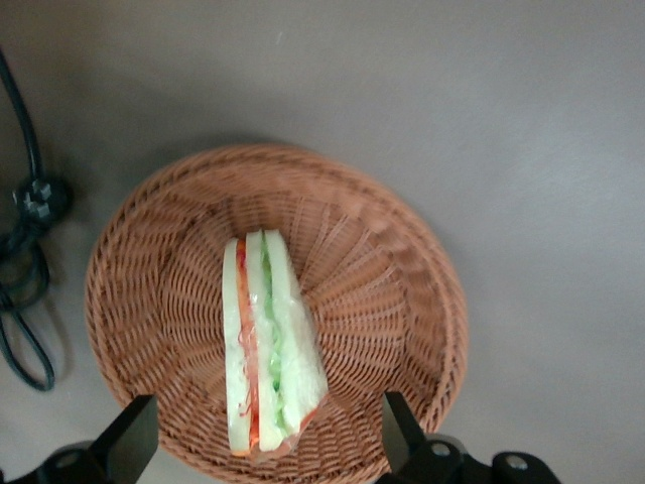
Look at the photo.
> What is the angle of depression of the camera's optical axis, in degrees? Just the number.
72
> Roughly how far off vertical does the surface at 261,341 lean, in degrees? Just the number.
43
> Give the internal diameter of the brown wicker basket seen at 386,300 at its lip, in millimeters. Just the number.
267
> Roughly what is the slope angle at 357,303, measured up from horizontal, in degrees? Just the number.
6
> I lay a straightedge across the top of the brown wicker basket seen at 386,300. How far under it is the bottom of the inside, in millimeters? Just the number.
39
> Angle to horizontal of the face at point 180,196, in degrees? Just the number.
62
